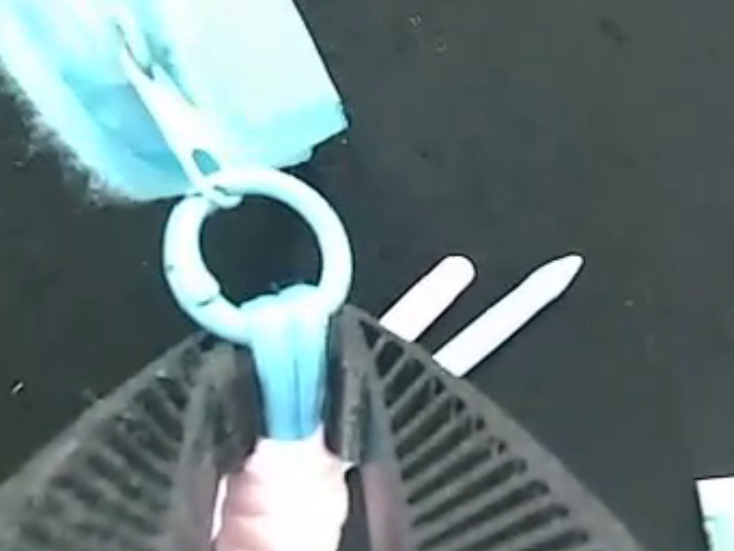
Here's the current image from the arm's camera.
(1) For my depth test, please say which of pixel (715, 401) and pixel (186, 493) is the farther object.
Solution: Pixel (715, 401)
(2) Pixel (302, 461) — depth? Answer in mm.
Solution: Approx. 134 mm
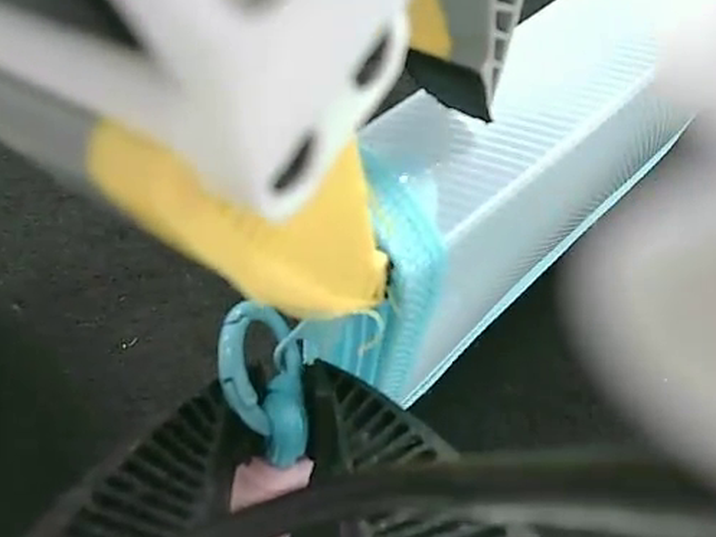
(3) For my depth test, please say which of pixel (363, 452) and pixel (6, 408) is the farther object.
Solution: Pixel (6, 408)
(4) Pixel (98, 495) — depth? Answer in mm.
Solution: Approx. 88 mm
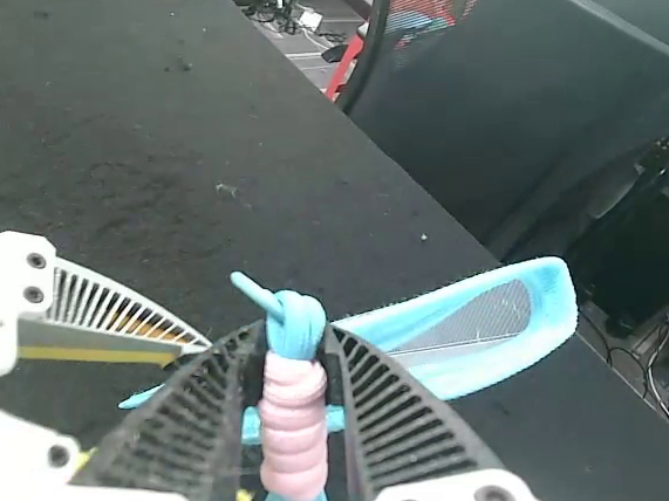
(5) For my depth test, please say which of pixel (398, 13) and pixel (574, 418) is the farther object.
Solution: Pixel (398, 13)
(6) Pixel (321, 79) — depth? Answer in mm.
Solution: Approx. 2093 mm
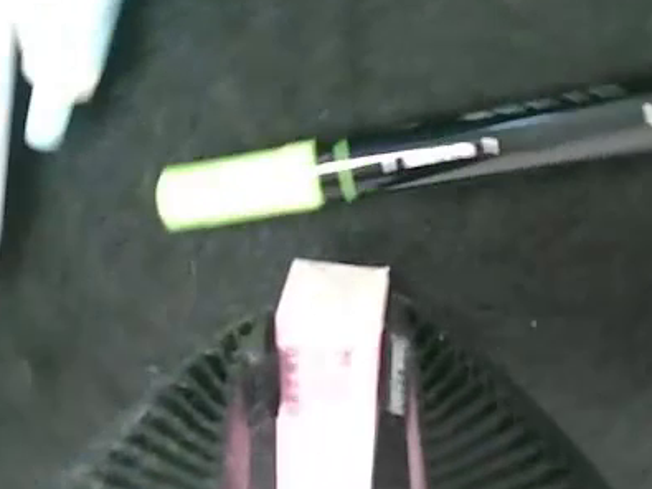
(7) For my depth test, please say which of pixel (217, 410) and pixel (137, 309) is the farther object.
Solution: Pixel (137, 309)
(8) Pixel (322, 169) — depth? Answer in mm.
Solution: Approx. 117 mm
